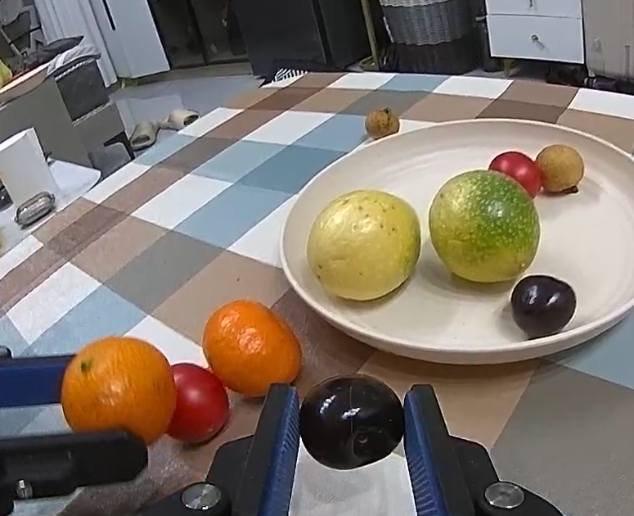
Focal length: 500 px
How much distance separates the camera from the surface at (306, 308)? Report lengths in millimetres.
That's 246 mm.

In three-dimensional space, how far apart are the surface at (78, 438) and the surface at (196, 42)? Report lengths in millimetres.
~2858 mm

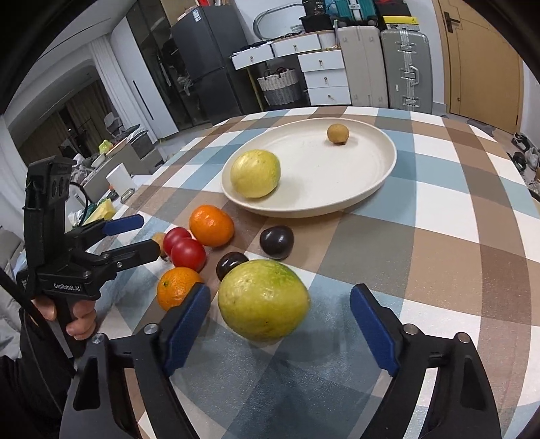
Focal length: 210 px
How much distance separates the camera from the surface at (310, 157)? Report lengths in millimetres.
That's 243 mm.

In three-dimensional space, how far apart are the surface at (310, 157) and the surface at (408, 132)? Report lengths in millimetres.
~165 mm

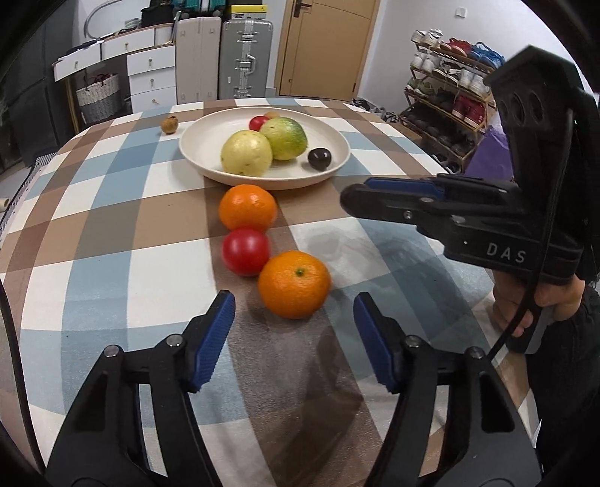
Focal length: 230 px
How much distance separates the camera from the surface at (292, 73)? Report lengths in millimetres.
That's 1798 mm.

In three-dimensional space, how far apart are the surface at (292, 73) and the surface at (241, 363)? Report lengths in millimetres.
~2324 mm

